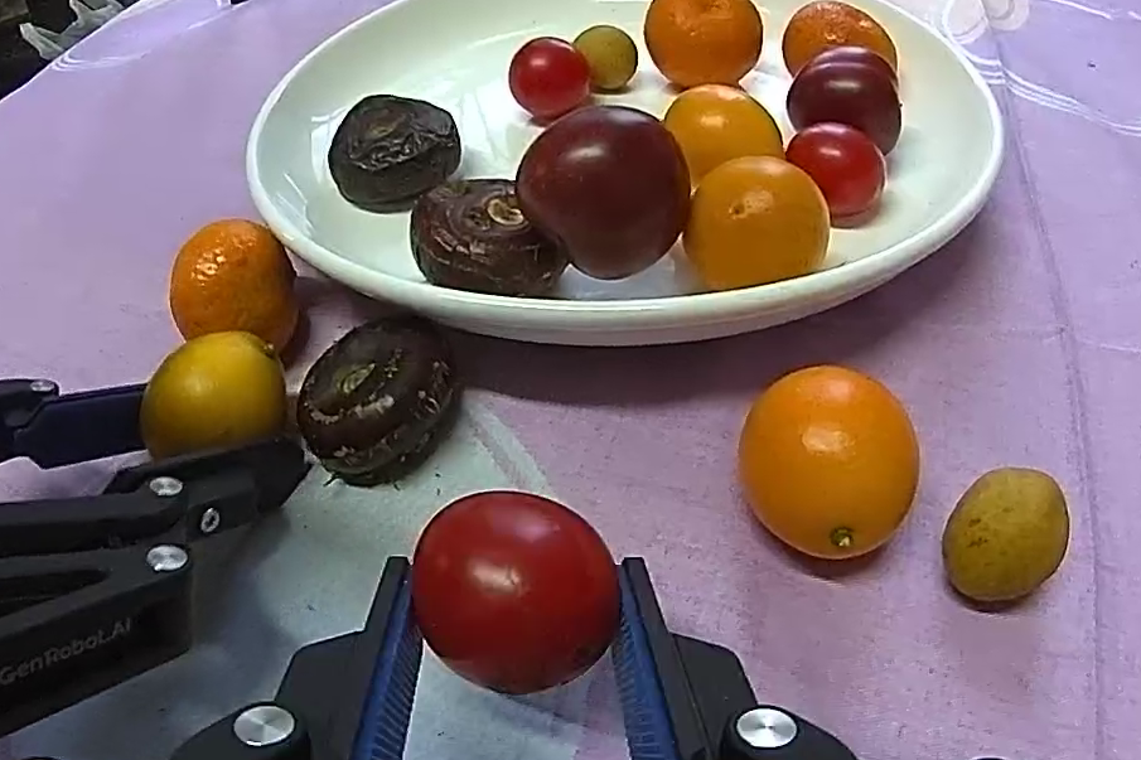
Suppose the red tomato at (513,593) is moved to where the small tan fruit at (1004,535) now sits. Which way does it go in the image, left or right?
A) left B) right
B) right
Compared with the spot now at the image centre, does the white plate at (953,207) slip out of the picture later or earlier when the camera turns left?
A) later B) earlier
B) earlier
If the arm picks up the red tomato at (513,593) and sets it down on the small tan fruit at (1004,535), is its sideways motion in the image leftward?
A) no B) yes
A) no
